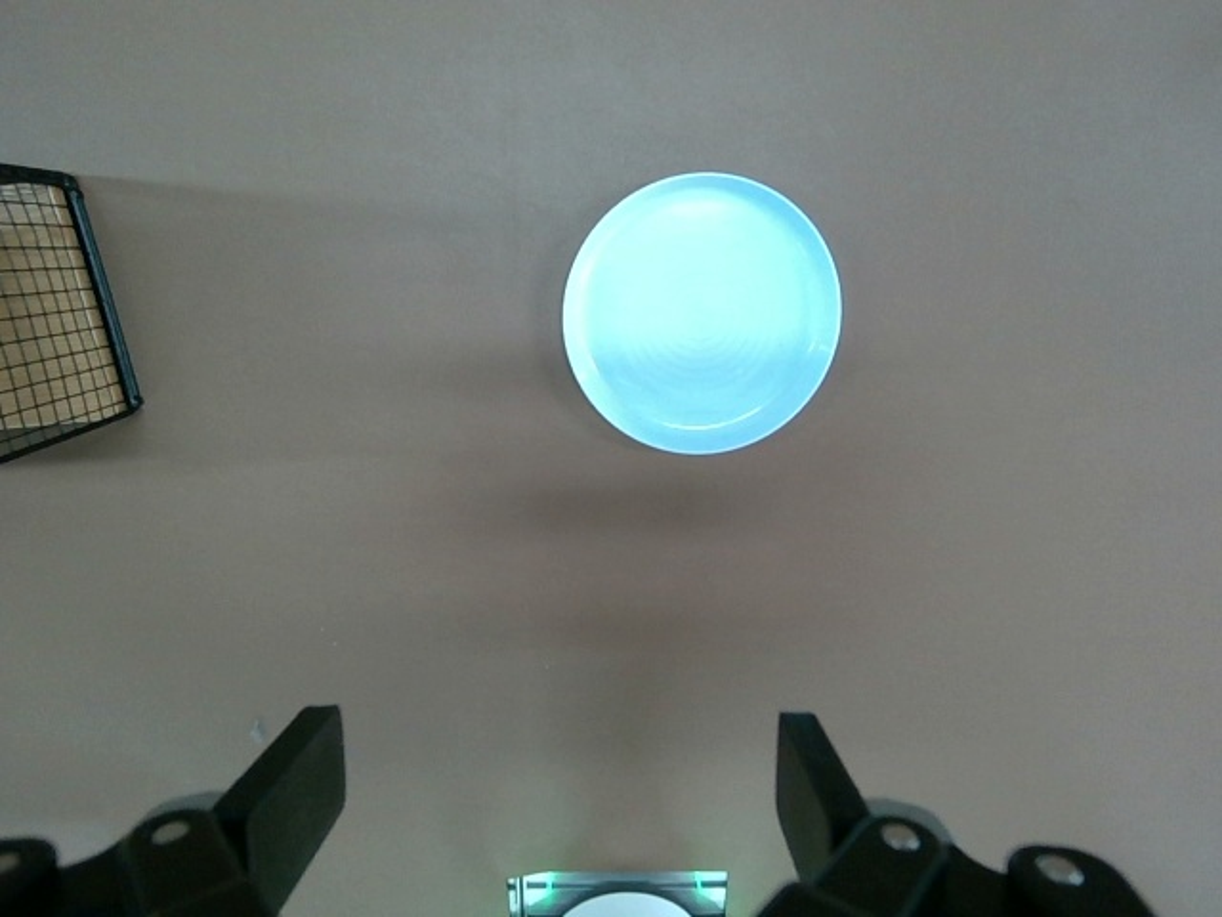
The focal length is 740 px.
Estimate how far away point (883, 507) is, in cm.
55.5
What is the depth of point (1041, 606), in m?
0.582
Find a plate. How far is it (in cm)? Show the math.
Location: (701, 291)
Opposite edges: (702, 172), (702, 453)
Size in the image = 453 - 172 = 281 px
Physical size ≈ 18.6 cm
Distance from the camera = focal length * physical size / size in the image = 740 * 18.6 / 281 = 49.0 cm
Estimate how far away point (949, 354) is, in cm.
52.1
